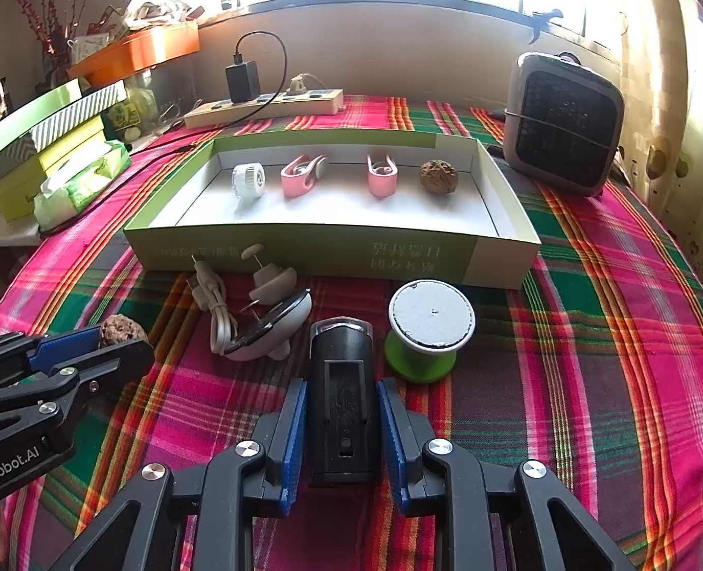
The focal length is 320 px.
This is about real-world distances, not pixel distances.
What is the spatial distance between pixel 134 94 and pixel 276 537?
2.196ft

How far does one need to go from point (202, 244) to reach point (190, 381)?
75 mm

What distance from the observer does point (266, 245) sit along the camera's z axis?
0.156m

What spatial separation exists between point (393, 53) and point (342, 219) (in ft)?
1.580

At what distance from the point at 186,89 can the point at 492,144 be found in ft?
1.964

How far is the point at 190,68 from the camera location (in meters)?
0.493

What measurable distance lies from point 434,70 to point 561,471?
625 millimetres

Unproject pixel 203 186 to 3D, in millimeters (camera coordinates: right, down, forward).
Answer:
(-129, -89, 246)

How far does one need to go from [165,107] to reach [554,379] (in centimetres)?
70.8

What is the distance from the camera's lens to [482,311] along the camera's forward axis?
0.511 feet

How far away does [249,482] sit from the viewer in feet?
0.211

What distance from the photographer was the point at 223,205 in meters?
0.229

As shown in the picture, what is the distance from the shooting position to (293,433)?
83 mm

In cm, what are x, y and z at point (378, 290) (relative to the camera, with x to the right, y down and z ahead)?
(1.4, 0.3, 16.5)

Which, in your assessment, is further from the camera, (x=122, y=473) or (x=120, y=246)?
(x=120, y=246)

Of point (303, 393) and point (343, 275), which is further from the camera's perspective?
point (343, 275)

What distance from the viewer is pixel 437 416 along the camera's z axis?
11.9 cm

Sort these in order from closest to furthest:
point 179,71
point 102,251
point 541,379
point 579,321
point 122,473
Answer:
1. point 122,473
2. point 541,379
3. point 579,321
4. point 102,251
5. point 179,71

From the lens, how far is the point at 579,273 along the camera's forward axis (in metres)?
0.176

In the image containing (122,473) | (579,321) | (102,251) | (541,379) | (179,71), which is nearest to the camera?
(122,473)

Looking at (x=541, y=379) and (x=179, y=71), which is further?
(x=179, y=71)

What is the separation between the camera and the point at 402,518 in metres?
0.091

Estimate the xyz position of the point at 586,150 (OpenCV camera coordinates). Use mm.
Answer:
(218, -129, 212)
